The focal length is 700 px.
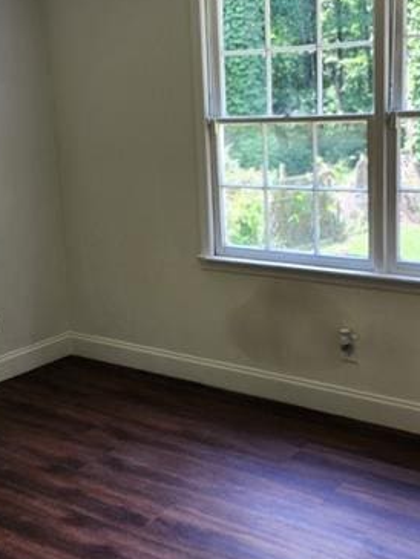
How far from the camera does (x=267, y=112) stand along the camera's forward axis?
3.45 m

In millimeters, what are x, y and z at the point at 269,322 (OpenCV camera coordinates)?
(304, 215, 3625)

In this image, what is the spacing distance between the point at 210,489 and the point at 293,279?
3.62ft

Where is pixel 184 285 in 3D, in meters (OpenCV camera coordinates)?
(-0.14, 0.03, 3.91)

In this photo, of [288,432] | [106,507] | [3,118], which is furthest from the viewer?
[3,118]

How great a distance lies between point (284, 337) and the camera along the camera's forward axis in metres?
3.59

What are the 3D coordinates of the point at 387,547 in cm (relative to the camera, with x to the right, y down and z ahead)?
(61, 92, 249)

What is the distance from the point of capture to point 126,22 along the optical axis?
12.3ft

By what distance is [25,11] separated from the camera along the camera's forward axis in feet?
13.1

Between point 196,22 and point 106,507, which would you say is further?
point 196,22

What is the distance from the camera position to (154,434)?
3415mm

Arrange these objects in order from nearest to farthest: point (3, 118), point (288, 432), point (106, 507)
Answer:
point (106, 507) → point (288, 432) → point (3, 118)

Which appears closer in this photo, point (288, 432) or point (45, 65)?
point (288, 432)

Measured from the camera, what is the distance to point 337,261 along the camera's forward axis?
3.37m

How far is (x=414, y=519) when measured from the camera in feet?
8.62

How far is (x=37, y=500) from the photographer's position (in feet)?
9.51

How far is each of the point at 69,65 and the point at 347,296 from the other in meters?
2.12

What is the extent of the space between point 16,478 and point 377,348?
1703 mm

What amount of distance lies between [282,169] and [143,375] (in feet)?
4.91

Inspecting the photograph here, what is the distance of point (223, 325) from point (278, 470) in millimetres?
988

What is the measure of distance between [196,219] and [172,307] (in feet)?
1.80

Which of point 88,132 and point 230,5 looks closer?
point 230,5

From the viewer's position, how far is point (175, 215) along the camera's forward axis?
12.6 feet
